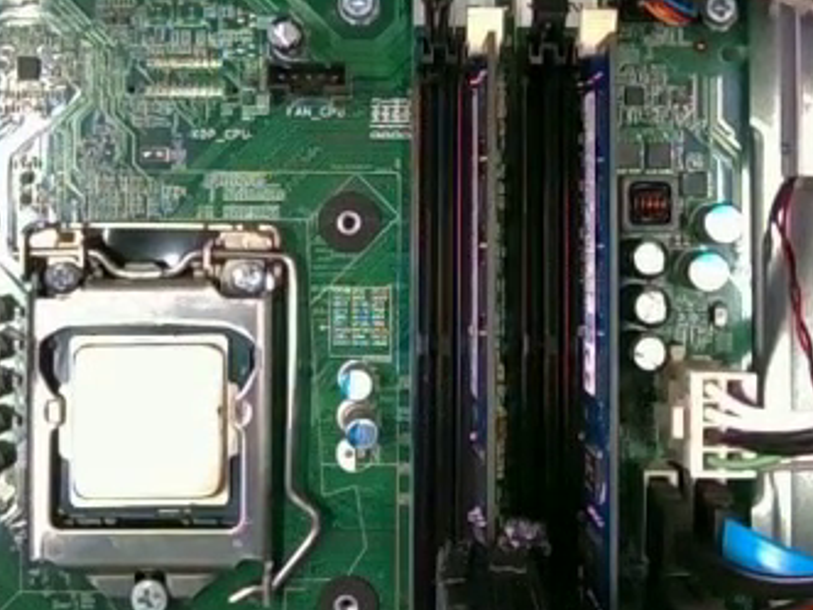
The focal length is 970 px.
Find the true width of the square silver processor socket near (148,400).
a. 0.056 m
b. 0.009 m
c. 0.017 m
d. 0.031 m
d
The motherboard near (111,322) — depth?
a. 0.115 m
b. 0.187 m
b
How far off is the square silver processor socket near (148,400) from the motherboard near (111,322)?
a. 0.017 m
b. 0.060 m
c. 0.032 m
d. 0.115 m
a
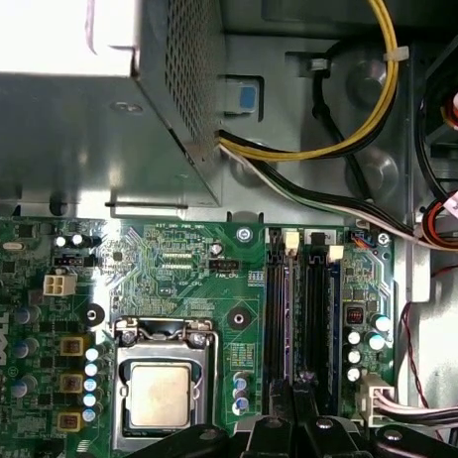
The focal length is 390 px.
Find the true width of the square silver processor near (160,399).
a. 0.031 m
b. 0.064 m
a
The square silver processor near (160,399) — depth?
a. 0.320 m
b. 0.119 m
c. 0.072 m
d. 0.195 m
d
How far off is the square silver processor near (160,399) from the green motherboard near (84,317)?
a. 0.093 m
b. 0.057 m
b
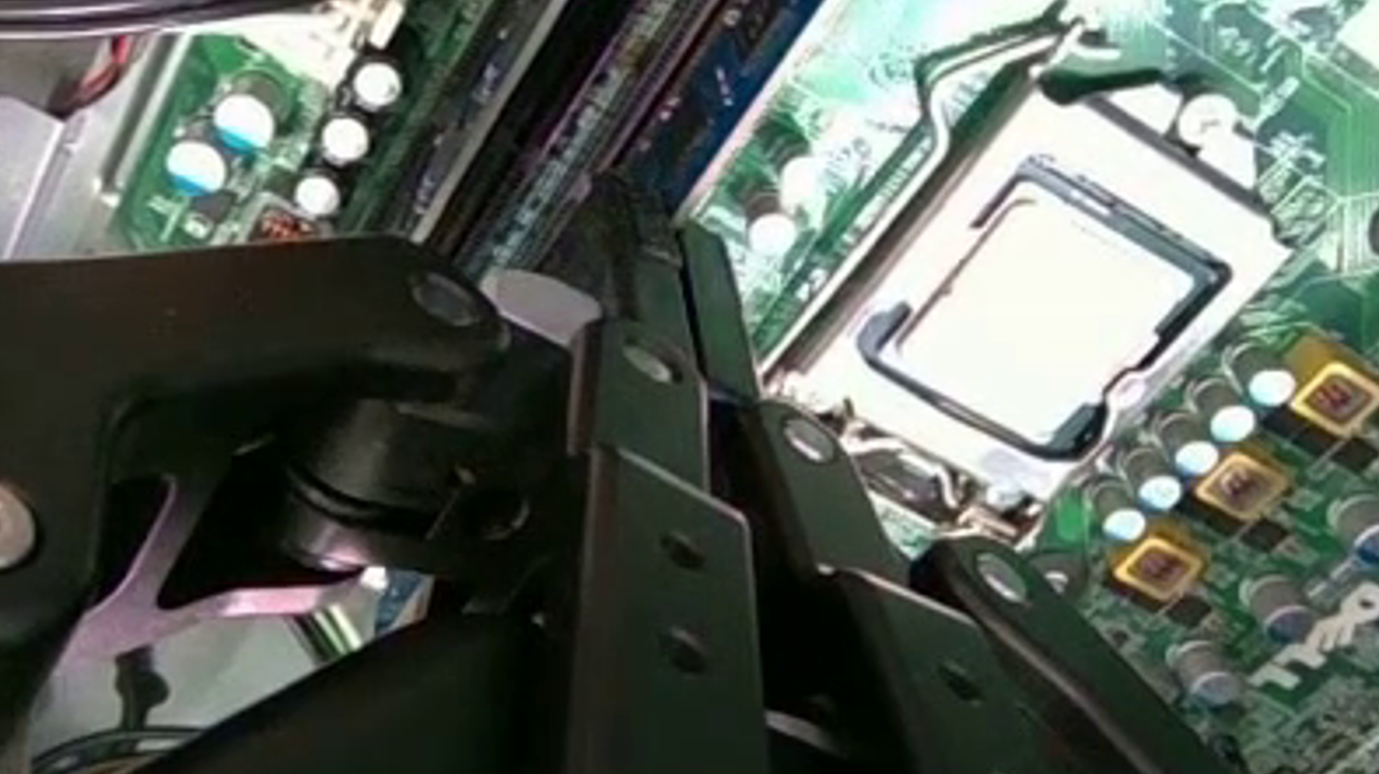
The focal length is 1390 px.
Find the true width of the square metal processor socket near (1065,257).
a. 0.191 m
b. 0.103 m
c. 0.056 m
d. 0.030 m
c
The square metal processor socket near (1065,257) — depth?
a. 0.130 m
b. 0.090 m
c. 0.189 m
c
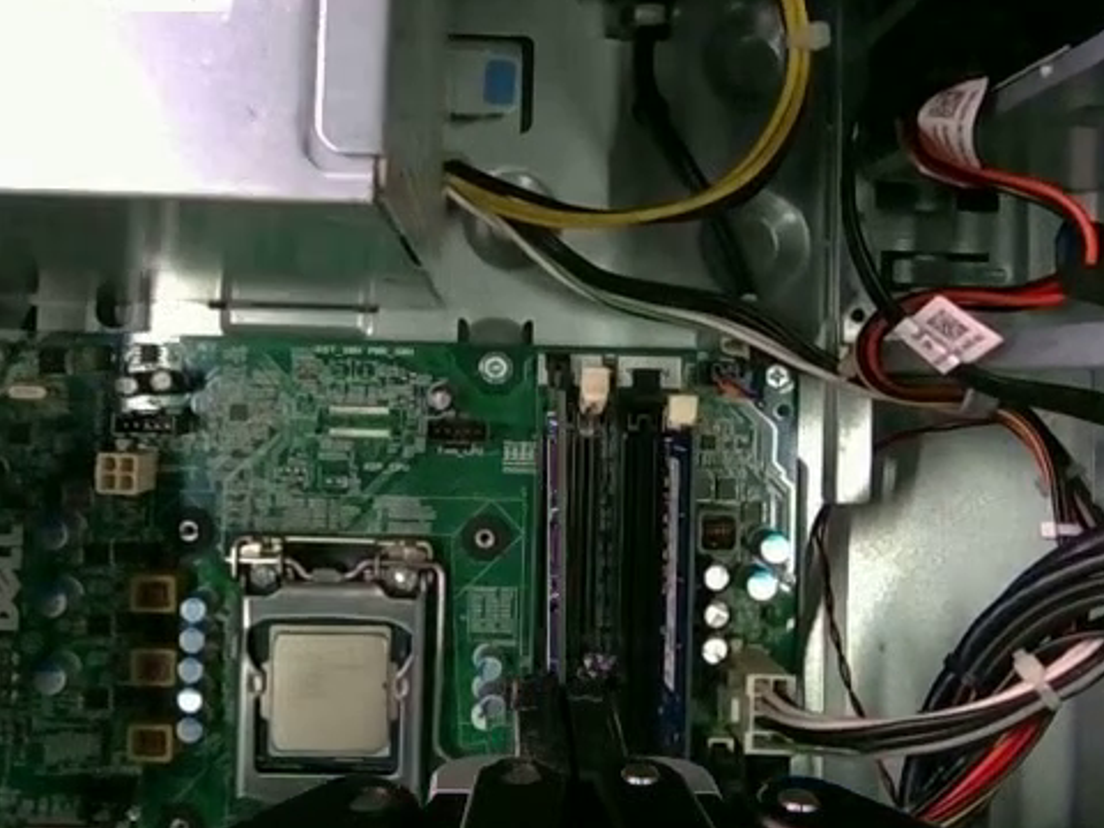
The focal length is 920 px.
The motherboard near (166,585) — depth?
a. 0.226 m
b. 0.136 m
a
